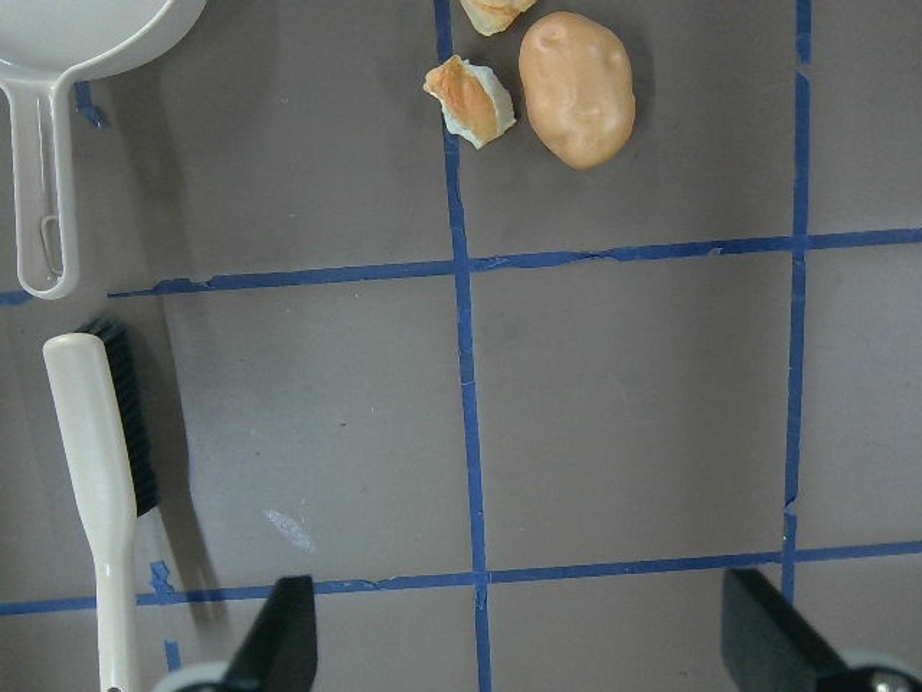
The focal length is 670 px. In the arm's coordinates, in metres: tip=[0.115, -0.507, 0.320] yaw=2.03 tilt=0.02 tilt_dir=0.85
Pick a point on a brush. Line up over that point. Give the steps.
Brush: at (88, 361)
Where the gripper would land: (478, 369)
Gap right in the picture: about -0.247 m
Gap up in the picture: about 0.021 m
Picture right, in the arm's axes = (cos(yaw), sin(yaw)) = (cos(2.03), sin(2.03)) = (-0.443, 0.896)
Picture up, in the arm's axes = (-sin(yaw), cos(yaw)) = (-0.896, -0.443)
Move = gap right * picture right + gap up * picture up = -0.247 * (-0.443, 0.896) + 0.021 * (-0.896, -0.443) = (0.091, -0.231) m
New position = tip + move = (0.115, -0.507) + (0.091, -0.231) = (0.206, -0.738) m
Distance to move = sqrt(0.091^2 + (-0.231)^2) = 0.248 m
Lined up already (within 0.02 m)? 0.248 >= 0.02, so no
